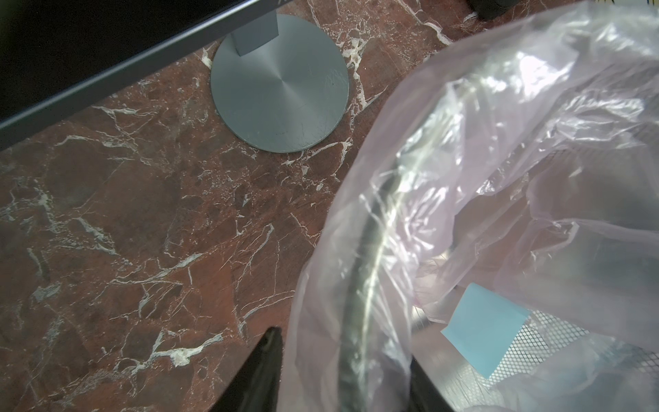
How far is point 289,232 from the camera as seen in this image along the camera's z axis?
327 millimetres

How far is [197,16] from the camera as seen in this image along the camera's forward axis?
14.9cm

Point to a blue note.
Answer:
(484, 328)

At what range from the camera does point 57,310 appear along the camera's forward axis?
0.942 feet

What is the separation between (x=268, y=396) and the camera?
77mm

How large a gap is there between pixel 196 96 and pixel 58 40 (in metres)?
0.23

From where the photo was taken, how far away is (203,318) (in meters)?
0.30

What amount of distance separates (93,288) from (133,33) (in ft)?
1.02

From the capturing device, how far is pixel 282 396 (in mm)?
72

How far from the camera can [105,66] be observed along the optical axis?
141mm

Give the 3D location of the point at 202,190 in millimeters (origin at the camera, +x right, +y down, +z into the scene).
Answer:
(-175, -18, 320)

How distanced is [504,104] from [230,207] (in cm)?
31.7

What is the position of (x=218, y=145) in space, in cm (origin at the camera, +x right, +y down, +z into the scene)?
(-15.8, -7.9, 32.8)

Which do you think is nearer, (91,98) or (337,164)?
(91,98)

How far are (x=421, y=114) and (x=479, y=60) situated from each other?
0.03m

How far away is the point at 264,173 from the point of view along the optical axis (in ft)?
1.09

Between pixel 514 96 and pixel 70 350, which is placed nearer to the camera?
pixel 514 96

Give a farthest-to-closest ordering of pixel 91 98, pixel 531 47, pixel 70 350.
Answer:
pixel 70 350, pixel 91 98, pixel 531 47
